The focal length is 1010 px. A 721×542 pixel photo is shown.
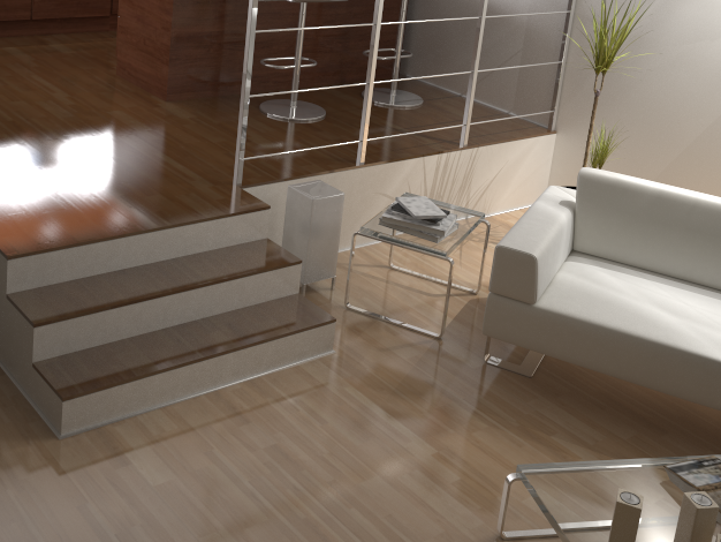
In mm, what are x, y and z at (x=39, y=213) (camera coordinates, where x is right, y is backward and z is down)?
(-1301, -4053, -220)

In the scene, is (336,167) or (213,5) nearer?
(336,167)

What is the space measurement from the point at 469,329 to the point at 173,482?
1687mm

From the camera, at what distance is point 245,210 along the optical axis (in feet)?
14.3

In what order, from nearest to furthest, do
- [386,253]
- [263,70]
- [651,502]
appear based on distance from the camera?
[651,502]
[386,253]
[263,70]

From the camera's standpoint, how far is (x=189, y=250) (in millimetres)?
4237

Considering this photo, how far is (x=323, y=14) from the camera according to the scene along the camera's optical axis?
20.3 ft

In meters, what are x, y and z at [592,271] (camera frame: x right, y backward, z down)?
(0.96, -4.38, -0.01)

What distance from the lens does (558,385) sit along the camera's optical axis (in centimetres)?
431

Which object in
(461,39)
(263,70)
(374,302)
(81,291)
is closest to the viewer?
(81,291)

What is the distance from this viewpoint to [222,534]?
325 cm

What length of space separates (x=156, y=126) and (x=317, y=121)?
0.94m

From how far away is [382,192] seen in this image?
5260 mm

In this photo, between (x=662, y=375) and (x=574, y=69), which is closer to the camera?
(x=662, y=375)

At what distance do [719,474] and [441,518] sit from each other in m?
0.85

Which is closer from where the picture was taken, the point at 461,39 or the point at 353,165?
the point at 353,165

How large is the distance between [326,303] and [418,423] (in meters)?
0.93

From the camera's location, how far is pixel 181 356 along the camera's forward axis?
382 cm

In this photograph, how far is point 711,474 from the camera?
336 cm

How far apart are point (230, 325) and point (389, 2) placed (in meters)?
3.21

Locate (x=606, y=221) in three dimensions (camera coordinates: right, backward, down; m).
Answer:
(1.05, -4.48, -0.22)

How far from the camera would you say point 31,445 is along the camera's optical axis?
3478 millimetres

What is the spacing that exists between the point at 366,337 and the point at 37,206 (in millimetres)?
1491
